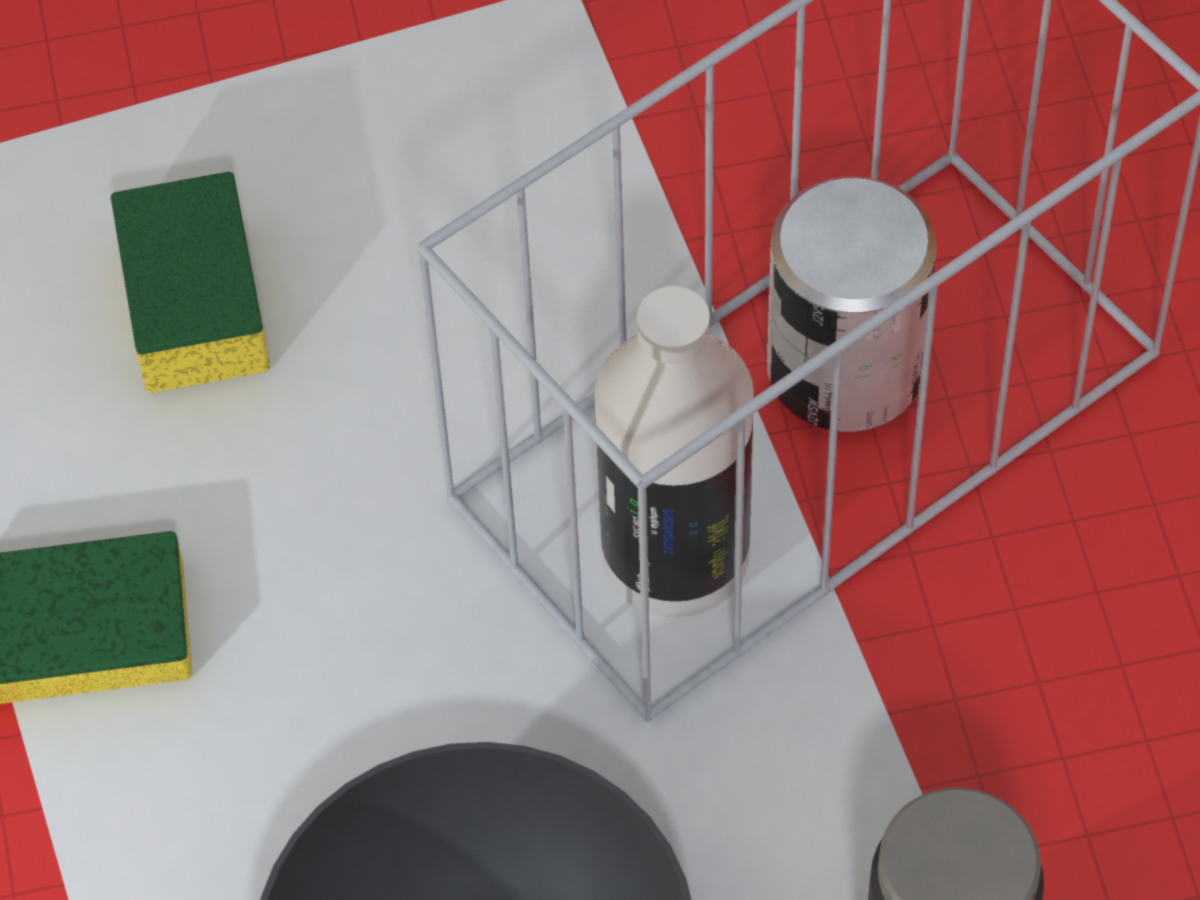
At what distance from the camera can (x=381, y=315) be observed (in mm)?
1718

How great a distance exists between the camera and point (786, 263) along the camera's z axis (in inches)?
62.84

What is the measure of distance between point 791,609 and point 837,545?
0.142 feet

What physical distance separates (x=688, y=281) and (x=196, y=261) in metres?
0.236

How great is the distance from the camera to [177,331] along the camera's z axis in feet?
5.471

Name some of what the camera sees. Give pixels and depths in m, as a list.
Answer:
- can (839, 286): 1.589 m

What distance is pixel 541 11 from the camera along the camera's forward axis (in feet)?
5.944

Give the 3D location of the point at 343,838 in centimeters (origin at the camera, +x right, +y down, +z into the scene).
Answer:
(-10.9, 16.5, 152.4)

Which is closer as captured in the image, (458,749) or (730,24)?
(458,749)

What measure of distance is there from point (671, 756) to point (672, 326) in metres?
0.221

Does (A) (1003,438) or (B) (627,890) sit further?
(A) (1003,438)

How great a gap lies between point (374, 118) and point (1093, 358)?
376 millimetres

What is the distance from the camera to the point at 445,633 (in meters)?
1.628

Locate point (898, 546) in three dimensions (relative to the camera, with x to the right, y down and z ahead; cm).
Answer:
(13.7, 4.4, 164.6)

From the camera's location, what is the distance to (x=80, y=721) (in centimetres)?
160.9

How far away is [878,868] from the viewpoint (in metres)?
1.423

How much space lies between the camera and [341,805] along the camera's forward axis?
1.511 metres

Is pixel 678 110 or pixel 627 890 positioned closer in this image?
pixel 627 890
